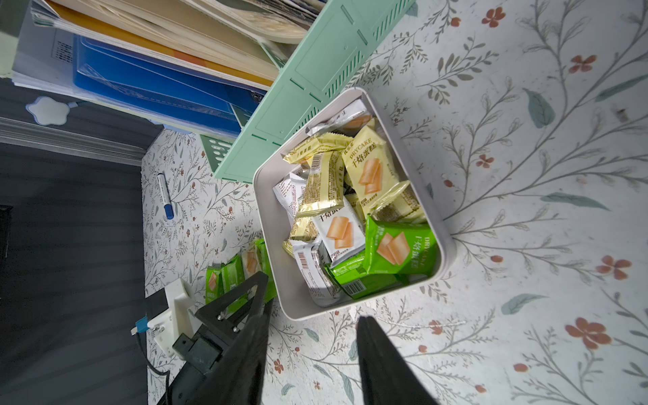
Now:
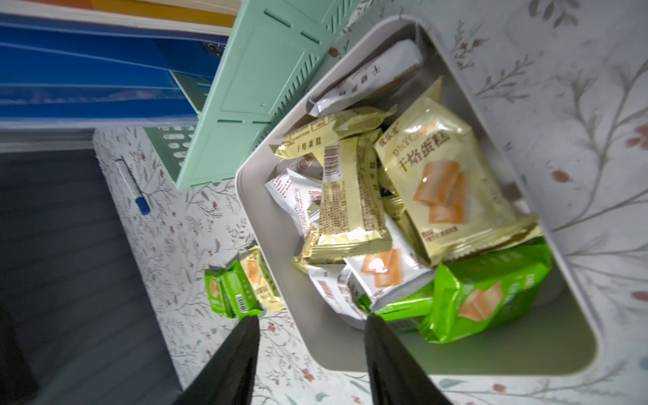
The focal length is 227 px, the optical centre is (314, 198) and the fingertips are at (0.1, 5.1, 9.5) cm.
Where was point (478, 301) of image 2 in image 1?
[391, 246]
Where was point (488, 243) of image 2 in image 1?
[399, 211]
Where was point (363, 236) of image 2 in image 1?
[327, 203]
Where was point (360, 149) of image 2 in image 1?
[334, 157]
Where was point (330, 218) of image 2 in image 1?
[309, 193]
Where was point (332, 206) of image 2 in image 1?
[312, 187]
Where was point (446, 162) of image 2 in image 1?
[374, 159]
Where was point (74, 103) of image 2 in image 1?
[171, 106]
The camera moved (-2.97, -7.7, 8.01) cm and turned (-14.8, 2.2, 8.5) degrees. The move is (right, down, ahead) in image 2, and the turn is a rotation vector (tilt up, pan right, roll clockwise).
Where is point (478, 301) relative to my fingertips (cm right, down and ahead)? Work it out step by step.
Same point in image 1: (391, 246)
Lens distortion: small
With the camera's turn undone = (391, 246) rotated by (14.8, -2.2, -8.5) degrees = (382, 176)
Disparity in y = 176 − 301 = -125 px
Pixels from centre = 176 − 198 = -22 px
Depth = (focal length × move down − pixels from centre × move ahead) / disparity = (227 × (-7.7) − (-22) × 8.01) / (-125) = (-1747.9 − (-176.22)) / (-125) = -1571.68 / (-125) = 12.6 cm
Right of the camera ≈ 9.2 cm
Down from the camera ≈ 5.4 cm
Offset = (right, down, depth) − fingertips = (9.2, 5.4, 12.6) − (0.1, 5.1, 9.5) = (9.1, 0.3, 3.1) cm
Would closing now pinch that exact spot? no
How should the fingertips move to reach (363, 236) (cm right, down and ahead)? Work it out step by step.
Same point in image 1: (327, 203)
Lens distortion: small
With the camera's turn undone = (327, 203) rotated by (14.8, -2.2, -8.5) degrees = (315, 142)
Disparity in y = 142 − 236 = -94 px
Pixels from centre = 142 − 198 = -56 px
Depth = (focal length × move down − pixels from centre × move ahead) / disparity = (227 × (-7.7) − (-56) × 8.01) / (-94) = (-1747.9 − (-448.56)) / (-94) = -1299.34 / (-94) = 13.8 cm
Right of the camera ≈ 3.0 cm
Down from the camera ≈ 2.1 cm
Offset = (right, down, depth) − fingertips = (3.0, 2.1, 13.8) − (0.1, 5.1, 9.5) = (2.9, -3.0, 4.3) cm
Would closing now pinch that exact spot? no
